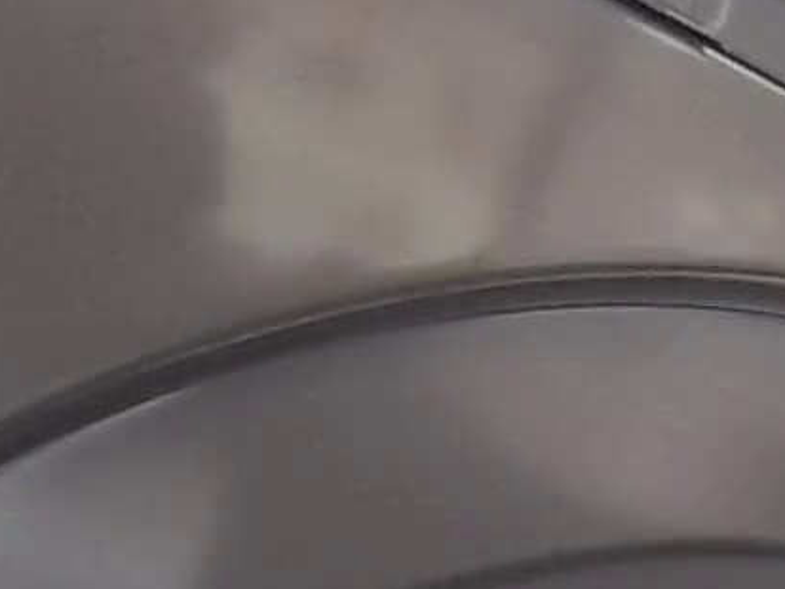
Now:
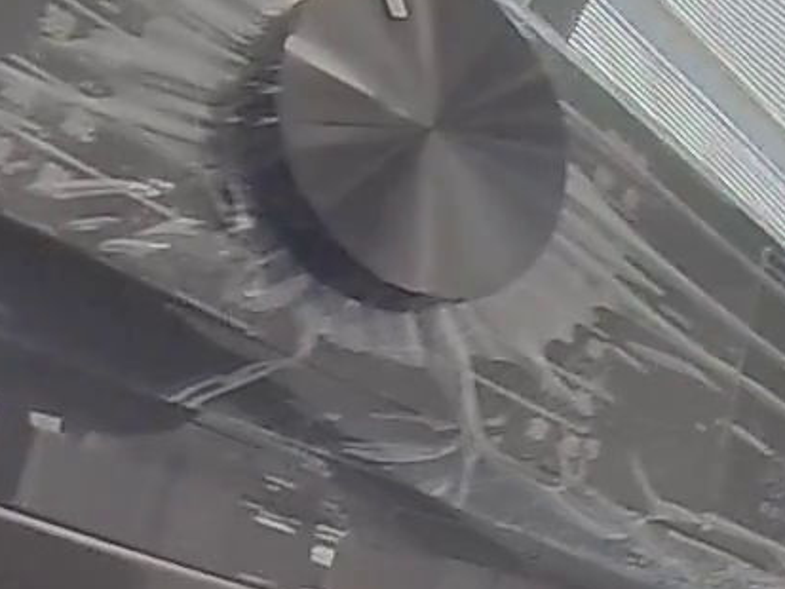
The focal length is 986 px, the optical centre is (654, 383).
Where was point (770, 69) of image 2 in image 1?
out of view
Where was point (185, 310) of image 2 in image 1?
out of view
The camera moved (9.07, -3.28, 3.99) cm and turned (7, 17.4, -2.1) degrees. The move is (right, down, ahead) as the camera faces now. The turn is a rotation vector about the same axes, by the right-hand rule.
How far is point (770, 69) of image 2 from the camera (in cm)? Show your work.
Match in image 1: out of view, so can't triangulate
Depth ≈ 140.3 cm
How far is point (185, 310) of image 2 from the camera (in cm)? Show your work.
Match in image 1: out of view, so can't triangulate
Depth ≈ 13.8 cm
